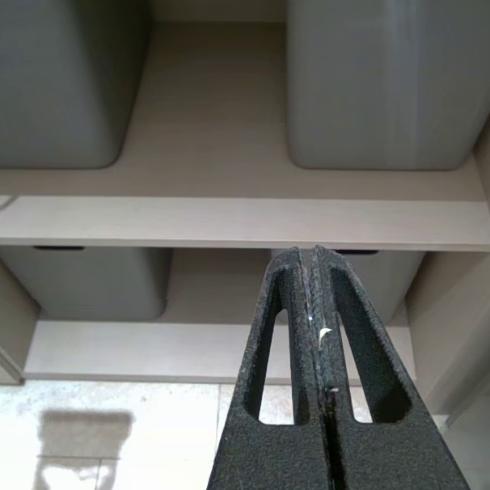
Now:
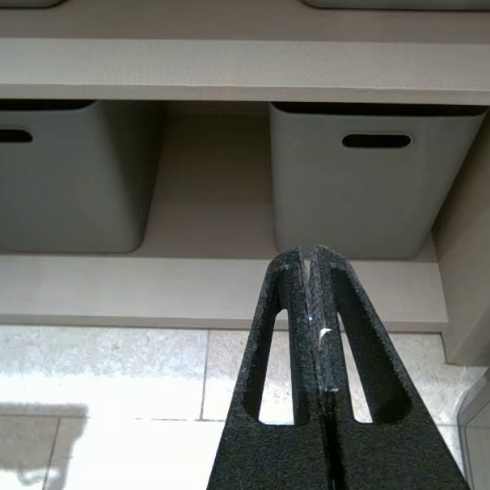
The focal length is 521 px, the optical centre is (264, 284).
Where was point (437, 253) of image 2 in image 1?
[408, 319]
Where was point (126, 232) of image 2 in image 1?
[151, 301]
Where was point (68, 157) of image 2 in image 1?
[110, 258]
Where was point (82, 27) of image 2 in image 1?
[130, 184]
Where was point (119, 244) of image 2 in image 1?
[145, 312]
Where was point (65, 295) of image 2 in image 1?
[102, 356]
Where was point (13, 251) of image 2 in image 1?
[57, 318]
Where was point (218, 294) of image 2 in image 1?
[228, 354]
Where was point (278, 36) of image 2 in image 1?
[275, 193]
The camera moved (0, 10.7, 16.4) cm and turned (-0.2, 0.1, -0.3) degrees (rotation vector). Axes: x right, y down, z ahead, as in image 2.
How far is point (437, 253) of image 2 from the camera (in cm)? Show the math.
Same point in image 1: (408, 319)
Lens distortion: small
With the camera's turn undone = (408, 319) rotated by (0.2, -0.1, 0.3) degrees = (407, 318)
Shift in y = 318 - 253 = 65 px
Pixels from centre = 318 - 284 = 34 px
Depth = (focal length · move down - pixels from centre · move ahead) / shift = (521 · 10.7 - 34 · 16.4) / 65 = (5574.7 - 557.6) / 65 = 5017.1 / 65 = 77.2 cm
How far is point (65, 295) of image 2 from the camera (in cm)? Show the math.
Same point in image 1: (102, 356)
Lens distortion: small
With the camera's turn undone = (102, 356) rotated by (0.2, -0.1, 0.3) degrees = (101, 353)
Shift in y = 353 - 295 = 58 px
Pixels from centre = 353 - 284 = 69 px
Depth = (focal length · move down - pixels from centre · move ahead) / shift = (521 · 10.7 - 69 · 16.4) / 58 = (5574.7 - 1131.6) / 58 = 4443.1 / 58 = 76.6 cm
